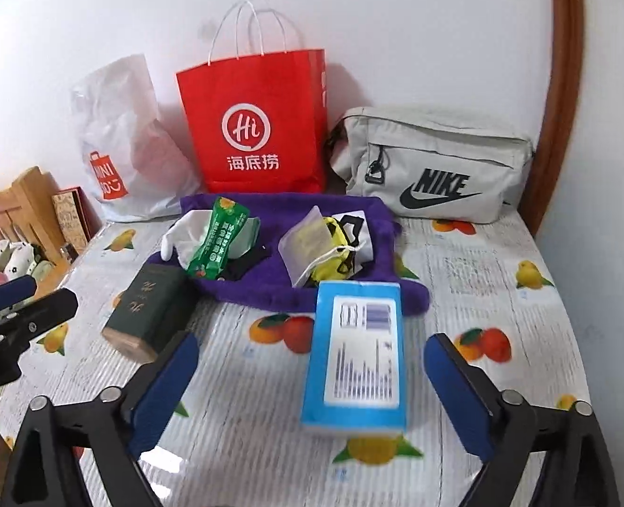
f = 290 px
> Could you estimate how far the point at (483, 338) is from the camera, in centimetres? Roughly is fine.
Looks like 30cm.
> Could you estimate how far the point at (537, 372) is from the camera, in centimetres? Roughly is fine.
Looks like 25cm.
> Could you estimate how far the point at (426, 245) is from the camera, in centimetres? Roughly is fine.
Looks like 43cm.
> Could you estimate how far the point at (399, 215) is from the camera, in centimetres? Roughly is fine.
Looks like 49cm.
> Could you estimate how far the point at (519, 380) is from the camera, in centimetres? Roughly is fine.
Looks like 25cm.
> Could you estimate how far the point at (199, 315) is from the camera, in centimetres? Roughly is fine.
Looks like 36cm.
